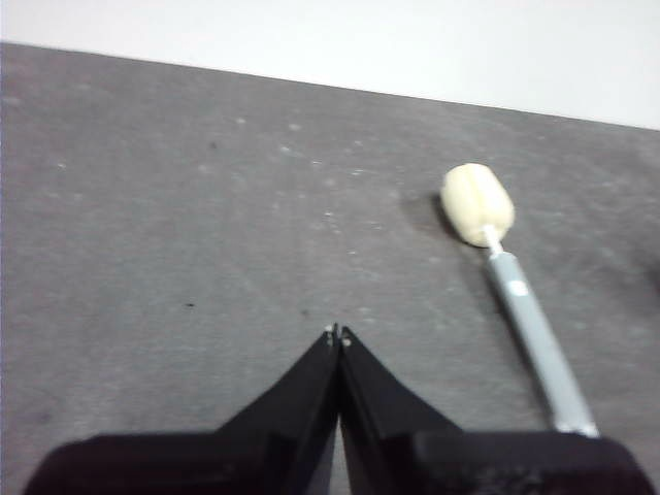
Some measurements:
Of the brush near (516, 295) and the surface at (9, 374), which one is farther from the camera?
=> It's the brush near (516, 295).
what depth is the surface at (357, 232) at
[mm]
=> The camera is 407 millimetres from the surface at (357, 232).
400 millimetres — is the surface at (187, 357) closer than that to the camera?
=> yes
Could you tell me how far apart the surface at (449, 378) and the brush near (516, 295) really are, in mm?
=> About 96 millimetres, straight-line.
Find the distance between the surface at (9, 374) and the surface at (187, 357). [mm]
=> Estimated: 85 millimetres.
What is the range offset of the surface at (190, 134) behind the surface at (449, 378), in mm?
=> Around 218 millimetres, I think.
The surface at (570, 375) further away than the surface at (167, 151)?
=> no
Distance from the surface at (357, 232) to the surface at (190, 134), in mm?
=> About 229 millimetres.
